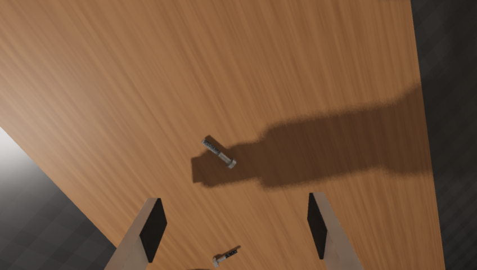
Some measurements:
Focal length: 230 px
Query: Determine the axial distance between the fingertips and the bolt at pixel column 223, row 258. Measure in inches.
Result: 1.1 in
Query: Is the bolt at pixel column 220, row 154 inside 0.8 in of the manipulator's finger tips?
Result: nope
Query: tool tip to pixel column 104, row 26, in tool frame
Measure in inches.
Result: left 2.7 in, up 3.4 in, forward 1.5 in
Query: State the gripper-frame displacement from the fingertips to pixel column 252, row 35. Measure in inches.
Result: right 0.4 in, up 3.2 in, forward 2.4 in
Query: To center the bolt at pixel column 223, row 258 on the gripper's axis, what sideways and vertical motion is required in inches?
Result: left 0.4 in, down 3.1 in
Query: How far does the TCP still need to travel forward to reach the level of pixel column 448, row 59 in inches?
Result: 4.2 in
Query: how do i move the hand so it points straight at pixel column 448, row 59, left/right and up/down
Measure in inches.
Result: right 6.6 in, up 2.4 in
